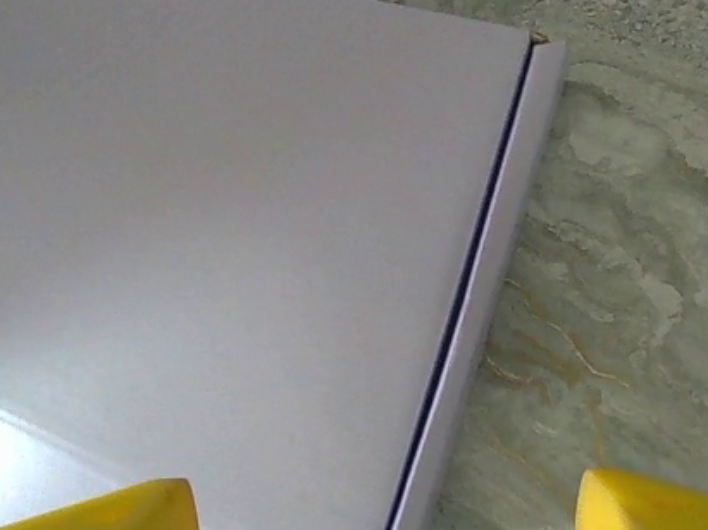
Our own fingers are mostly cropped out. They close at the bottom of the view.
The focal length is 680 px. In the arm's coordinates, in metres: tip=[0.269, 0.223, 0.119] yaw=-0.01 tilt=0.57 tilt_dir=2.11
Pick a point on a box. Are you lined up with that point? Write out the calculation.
Box: pixel (188, 215)
Going straight down, the gripper lands at: (500, 385)
Error right in the image ≈ -0.074 m
Error up in the image ≈ 0.049 m
Image right, in the arm's axes = (cos(yaw), sin(yaw)) = (cos(-0.01), sin(-0.01)) = (1.000, -0.010)
Image up, in the arm's axes = (-sin(yaw), cos(yaw)) = (0.010, 1.000)
Move = error right × image right + error up × image up = -0.074 × (1.000, -0.010) + 0.049 × (0.010, 1.000) = (-0.074, 0.050) m
Target = tip + move = (0.269, 0.223) + (-0.074, 0.050) = (0.195, 0.273) m
Distance to move = √((-0.074)² + 0.050²) = 0.089 m
Lined up (within 0.02 m)? 0.089 ≥ 0.02, so no
